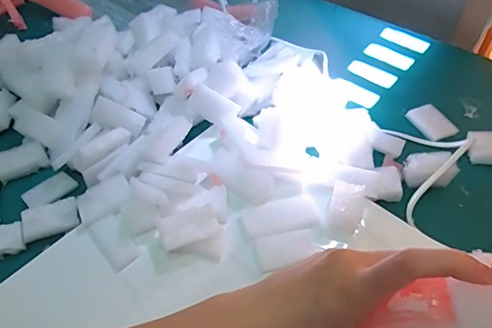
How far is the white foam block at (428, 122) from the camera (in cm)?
45.7
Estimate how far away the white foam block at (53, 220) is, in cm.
39.5
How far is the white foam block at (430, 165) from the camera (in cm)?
39.9
